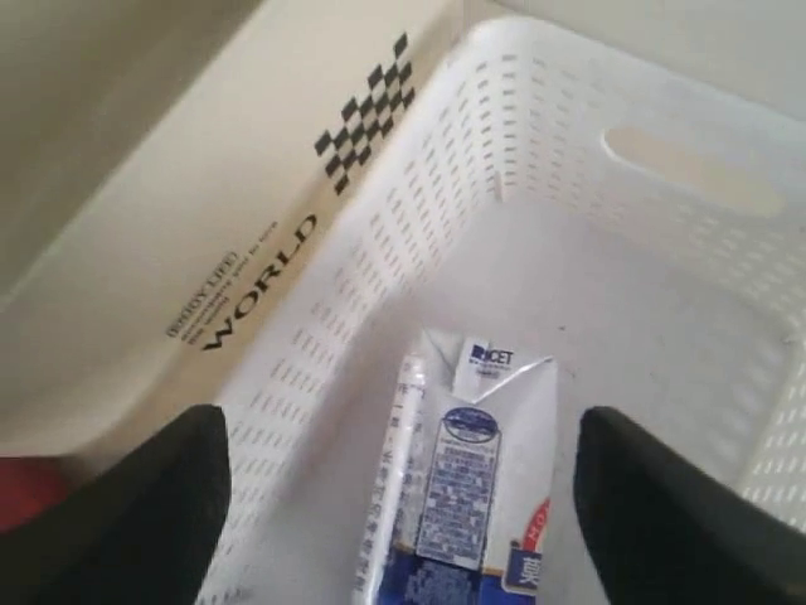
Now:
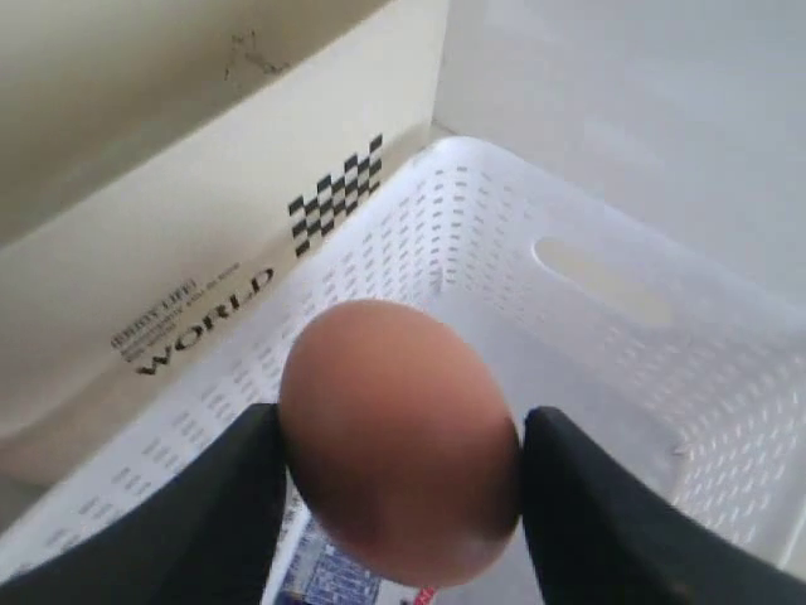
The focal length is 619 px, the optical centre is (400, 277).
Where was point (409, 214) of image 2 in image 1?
[453, 125]
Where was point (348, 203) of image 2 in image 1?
[382, 122]
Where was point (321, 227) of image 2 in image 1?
[358, 156]
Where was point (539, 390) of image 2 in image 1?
[624, 295]
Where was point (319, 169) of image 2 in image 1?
[343, 98]
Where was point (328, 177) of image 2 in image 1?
[352, 100]
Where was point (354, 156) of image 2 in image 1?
[378, 69]
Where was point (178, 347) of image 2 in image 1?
[237, 315]
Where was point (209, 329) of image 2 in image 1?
[265, 290]
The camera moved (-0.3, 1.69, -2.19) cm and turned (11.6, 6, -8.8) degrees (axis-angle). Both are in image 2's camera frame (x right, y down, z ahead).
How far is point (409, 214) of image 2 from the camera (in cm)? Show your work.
Same point in image 1: (453, 125)
Lens distortion: small
Corrected for the turn = (453, 125) rotated by (-11.6, -6, 8.8) degrees = (400, 258)
Shift in y = 258 - 214 = 44 px
Pixels from centre = 258 - 277 = -19 px
Depth = (focal length * move down - pixels from centre * move ahead) / shift = (619 * 1.69 - (-19) * (-2.19)) / 44 = (1046.11 - 41.61) / 44 = 1004.5 / 44 = 22.8 cm
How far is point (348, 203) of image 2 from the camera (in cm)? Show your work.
Same point in image 1: (382, 122)
Lens distortion: small
Corrected for the turn = (382, 122) rotated by (-11.6, -6, 8.8) degrees = (332, 244)
Shift in y = 244 - 203 = 41 px
Pixels from centre = 244 - 277 = -33 px
Depth = (focal length * move down - pixels from centre * move ahead) / shift = (619 * 1.69 - (-33) * (-2.19)) / 41 = (1046.11 - 72.27) / 41 = 973.84 / 41 = 23.8 cm
